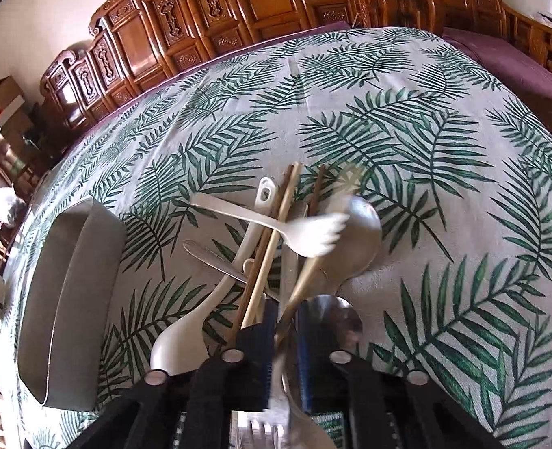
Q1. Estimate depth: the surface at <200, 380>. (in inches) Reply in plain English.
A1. Its depth is about 2.4 inches.

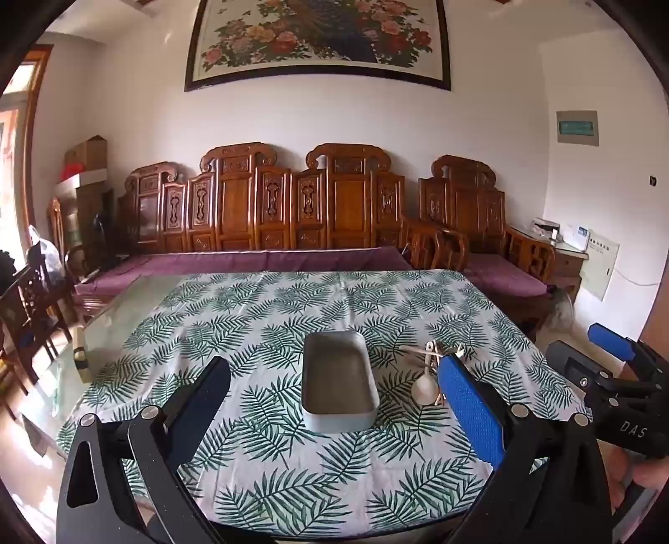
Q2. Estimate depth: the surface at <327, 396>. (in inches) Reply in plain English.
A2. Its depth is about 17.3 inches.

